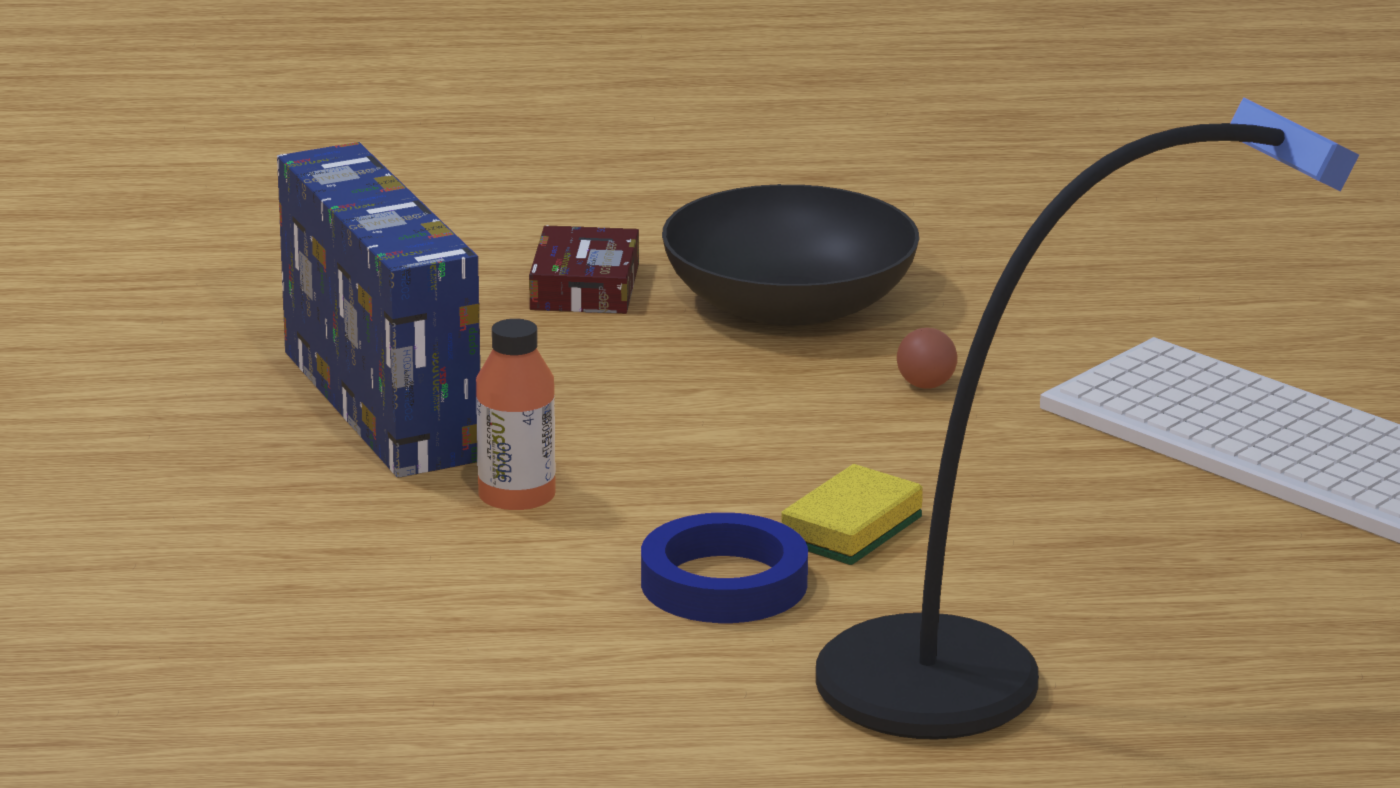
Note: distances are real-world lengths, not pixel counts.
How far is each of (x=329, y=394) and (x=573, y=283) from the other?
0.229 m

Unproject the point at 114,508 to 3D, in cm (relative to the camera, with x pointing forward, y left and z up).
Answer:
(279.0, 38.8, -7.6)

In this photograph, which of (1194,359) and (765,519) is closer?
(765,519)

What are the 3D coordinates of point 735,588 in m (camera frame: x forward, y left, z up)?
(2.641, -0.022, -0.122)

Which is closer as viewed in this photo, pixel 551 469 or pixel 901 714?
pixel 901 714

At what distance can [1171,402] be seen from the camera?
9.535 ft

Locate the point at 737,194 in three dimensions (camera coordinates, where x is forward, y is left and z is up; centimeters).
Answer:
(315.1, -2.8, 14.9)

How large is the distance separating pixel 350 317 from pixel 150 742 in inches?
17.51

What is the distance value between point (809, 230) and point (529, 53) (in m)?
0.491

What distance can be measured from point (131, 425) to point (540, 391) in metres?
0.322

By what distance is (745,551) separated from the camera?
2728mm

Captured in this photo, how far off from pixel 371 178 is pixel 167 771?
1.879 feet

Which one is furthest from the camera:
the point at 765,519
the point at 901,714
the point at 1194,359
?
the point at 1194,359

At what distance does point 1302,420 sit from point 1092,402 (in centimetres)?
14.5

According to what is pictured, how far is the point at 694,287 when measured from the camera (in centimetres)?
303.7

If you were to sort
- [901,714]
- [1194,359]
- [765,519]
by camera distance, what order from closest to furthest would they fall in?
1. [901,714]
2. [765,519]
3. [1194,359]

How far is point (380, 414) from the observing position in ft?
9.315

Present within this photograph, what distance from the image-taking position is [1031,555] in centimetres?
273.6

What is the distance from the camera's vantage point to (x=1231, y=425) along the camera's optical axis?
9.428 feet

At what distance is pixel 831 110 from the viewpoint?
135.62 inches

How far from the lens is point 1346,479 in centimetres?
280.5

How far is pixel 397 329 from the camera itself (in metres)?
2.786
